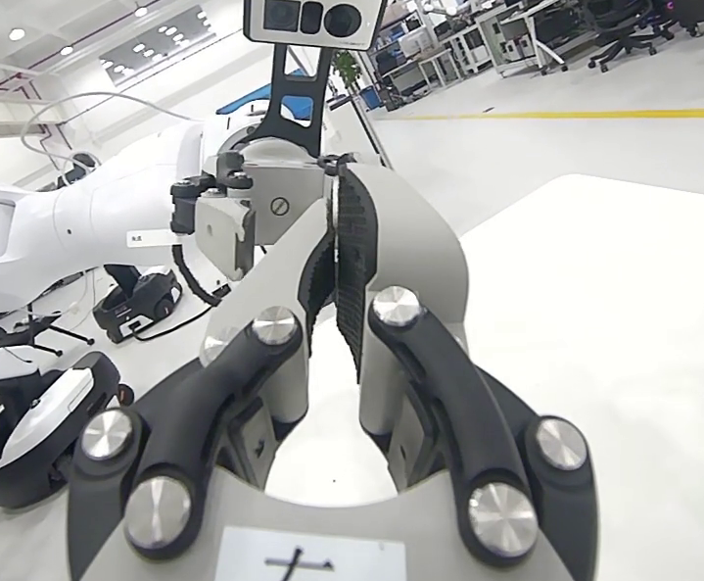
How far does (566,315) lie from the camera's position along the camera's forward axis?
455mm

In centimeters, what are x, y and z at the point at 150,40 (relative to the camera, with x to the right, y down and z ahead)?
(-274.0, -339.1, 572.7)

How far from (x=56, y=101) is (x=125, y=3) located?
164.9 cm

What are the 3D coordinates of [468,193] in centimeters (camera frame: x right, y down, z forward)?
(76.3, -61.8, 301.4)

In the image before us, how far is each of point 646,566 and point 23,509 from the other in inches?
101.47

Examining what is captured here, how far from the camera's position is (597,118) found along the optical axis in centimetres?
306.6

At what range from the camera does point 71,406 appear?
2067mm

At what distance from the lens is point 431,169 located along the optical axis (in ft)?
12.358

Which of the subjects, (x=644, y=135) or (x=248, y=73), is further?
(x=248, y=73)

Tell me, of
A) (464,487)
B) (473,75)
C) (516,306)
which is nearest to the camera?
(464,487)

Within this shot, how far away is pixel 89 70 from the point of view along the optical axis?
5.732 m

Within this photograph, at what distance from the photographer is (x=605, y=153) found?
2.558 m

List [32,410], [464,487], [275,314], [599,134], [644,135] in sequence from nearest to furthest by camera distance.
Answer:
[464,487], [275,314], [32,410], [644,135], [599,134]

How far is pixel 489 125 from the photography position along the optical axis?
407.5cm

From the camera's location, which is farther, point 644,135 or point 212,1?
point 212,1

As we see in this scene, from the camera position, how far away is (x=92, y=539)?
0.065 meters

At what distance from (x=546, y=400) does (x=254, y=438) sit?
0.350 m

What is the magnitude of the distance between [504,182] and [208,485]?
3.048 m

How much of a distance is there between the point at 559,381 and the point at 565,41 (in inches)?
214.54

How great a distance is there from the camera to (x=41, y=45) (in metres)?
5.432

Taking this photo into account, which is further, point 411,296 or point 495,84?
point 495,84

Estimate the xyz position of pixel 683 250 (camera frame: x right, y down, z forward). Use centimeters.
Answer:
(30.5, -3.7, 44.6)

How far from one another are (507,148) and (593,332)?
3280 millimetres
